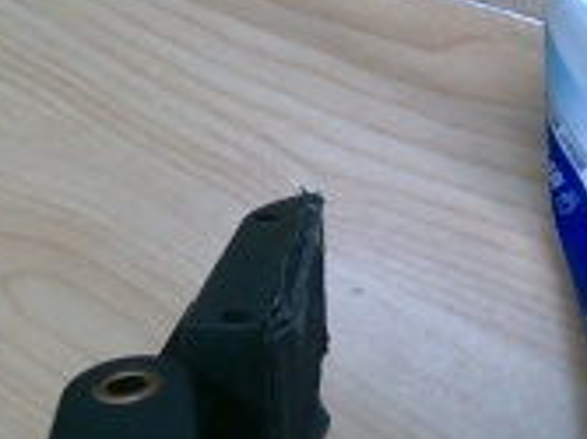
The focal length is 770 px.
**Question:** From where the camera sits, does the surface at (135, 374) lie nearer than the surface at (553, 71)?
1. No
2. Yes
**Answer:** 2

**Question:** What distance is the surface at (15, 265) from the camera at?
1. 0.077 meters
2. 0.192 meters
3. 0.121 meters
**Answer:** 2

**Question:** Out of the surface at (205, 57) and the surface at (427, 412), which is closer in?
1. the surface at (427, 412)
2. the surface at (205, 57)
**Answer:** 1

**Question:** Work out how far the surface at (574, 416) is from the camera's viewpoint.
1. 0.149 meters
2. 0.068 meters
**Answer:** 1

**Question:** How far into the scene is the surface at (469, 215), counting from the camera?
1. 0.181 meters
2. 0.284 meters
**Answer:** 1

